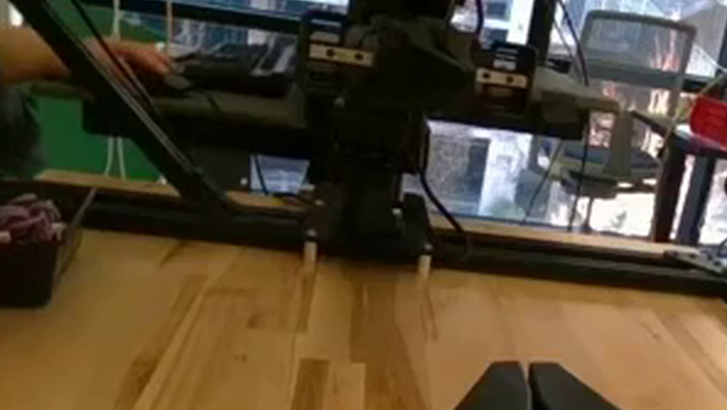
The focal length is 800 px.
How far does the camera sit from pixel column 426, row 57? That's 541 mm.
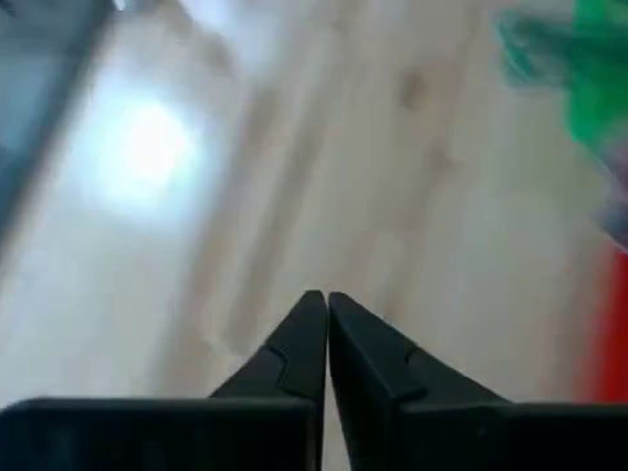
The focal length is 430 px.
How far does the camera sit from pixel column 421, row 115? That's 292 mm.
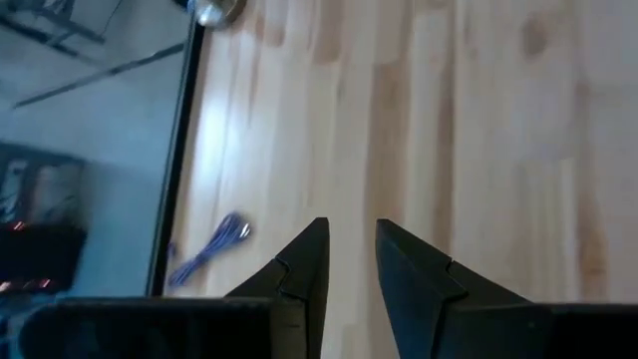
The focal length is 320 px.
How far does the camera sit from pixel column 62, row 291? That's 2531 mm.
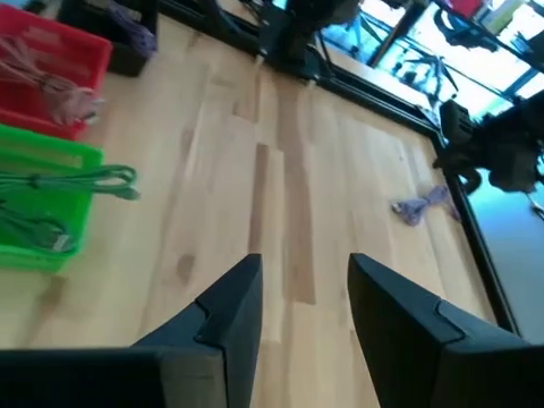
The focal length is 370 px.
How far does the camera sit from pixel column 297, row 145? That's 574 mm.
